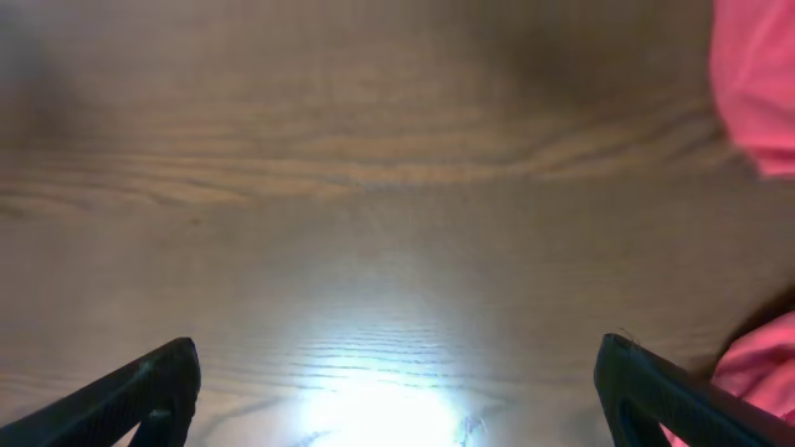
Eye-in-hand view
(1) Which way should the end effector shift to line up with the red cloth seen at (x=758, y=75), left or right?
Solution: right
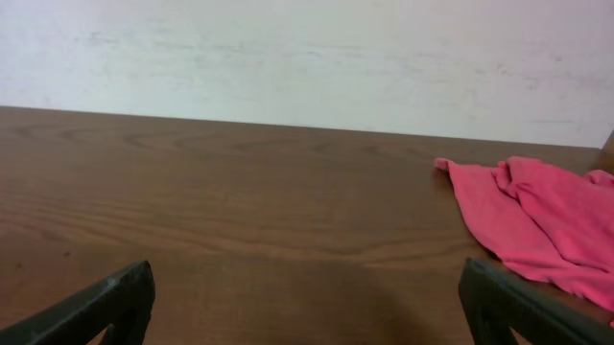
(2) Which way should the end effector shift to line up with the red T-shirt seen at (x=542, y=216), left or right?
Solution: right
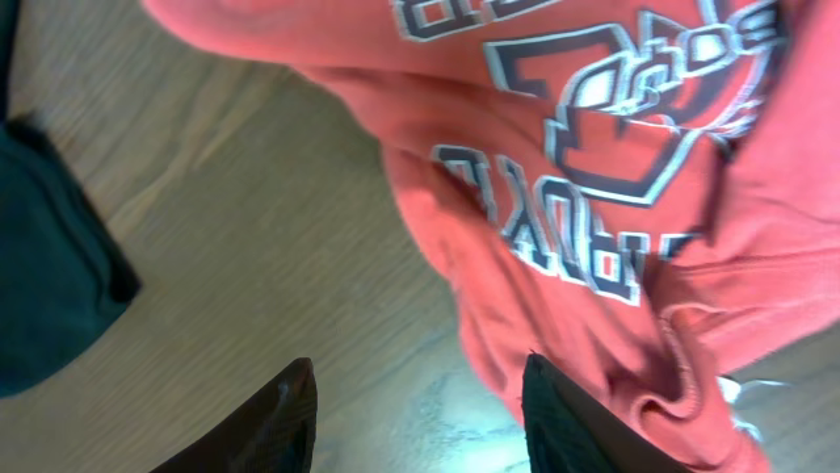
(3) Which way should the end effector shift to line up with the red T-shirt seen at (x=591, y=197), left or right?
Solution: right
